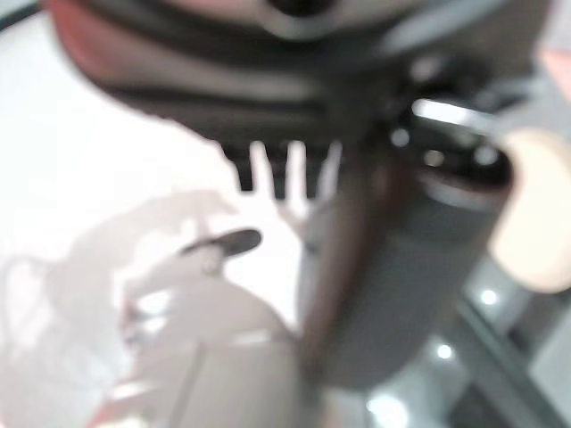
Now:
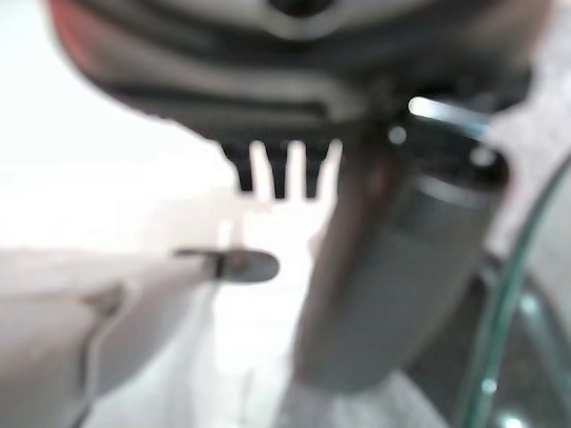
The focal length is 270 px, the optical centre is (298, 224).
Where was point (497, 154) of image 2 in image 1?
on the gripper
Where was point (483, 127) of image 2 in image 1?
on the gripper
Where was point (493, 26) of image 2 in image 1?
on the gripper
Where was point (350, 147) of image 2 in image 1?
on the gripper
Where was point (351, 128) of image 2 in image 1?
on the gripper
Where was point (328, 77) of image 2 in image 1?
on the gripper
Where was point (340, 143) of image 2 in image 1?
on the gripper
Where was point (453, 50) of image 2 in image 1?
on the gripper
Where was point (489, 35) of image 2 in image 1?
on the gripper
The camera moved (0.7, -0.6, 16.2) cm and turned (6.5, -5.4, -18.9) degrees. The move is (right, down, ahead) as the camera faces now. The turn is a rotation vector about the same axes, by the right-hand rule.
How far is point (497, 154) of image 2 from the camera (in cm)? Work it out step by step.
Match in image 1: it moves with the camera, so can't triangulate
Depth by eye ≈ 5.5 cm
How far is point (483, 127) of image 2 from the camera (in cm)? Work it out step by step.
Match in image 1: it moves with the camera, so can't triangulate
Depth by eye ≈ 5.3 cm
